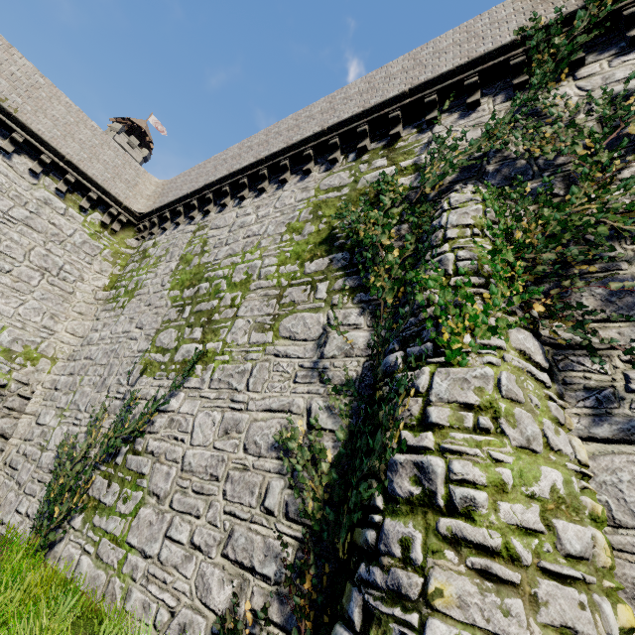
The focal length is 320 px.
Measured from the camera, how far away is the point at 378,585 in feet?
10.7

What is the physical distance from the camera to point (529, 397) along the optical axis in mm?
3672

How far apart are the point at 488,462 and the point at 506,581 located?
97cm

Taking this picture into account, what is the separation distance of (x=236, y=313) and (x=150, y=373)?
329 centimetres

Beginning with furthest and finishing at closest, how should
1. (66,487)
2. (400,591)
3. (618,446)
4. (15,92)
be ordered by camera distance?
1. (15,92)
2. (66,487)
3. (618,446)
4. (400,591)

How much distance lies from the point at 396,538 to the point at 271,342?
4795mm

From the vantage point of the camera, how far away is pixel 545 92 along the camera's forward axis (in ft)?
22.4

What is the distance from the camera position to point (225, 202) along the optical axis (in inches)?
493

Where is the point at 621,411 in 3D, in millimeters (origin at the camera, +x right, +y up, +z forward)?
(3605, -1111, 3764)

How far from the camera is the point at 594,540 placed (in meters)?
3.10

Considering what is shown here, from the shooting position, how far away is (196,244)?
483 inches

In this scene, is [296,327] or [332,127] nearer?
[296,327]

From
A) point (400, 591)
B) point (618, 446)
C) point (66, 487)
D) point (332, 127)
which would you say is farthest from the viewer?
point (332, 127)

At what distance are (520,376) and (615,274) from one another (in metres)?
2.34

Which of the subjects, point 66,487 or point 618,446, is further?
point 66,487

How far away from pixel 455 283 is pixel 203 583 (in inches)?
248

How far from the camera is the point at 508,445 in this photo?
11.0 ft

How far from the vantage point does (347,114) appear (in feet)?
33.6

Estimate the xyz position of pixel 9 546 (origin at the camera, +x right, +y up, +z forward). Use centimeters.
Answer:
(-740, -550, 763)

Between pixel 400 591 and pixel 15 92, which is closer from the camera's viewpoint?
pixel 400 591

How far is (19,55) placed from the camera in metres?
12.8

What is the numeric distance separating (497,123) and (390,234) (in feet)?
10.1

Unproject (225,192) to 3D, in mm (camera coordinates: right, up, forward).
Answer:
(-3692, 5010, 12773)
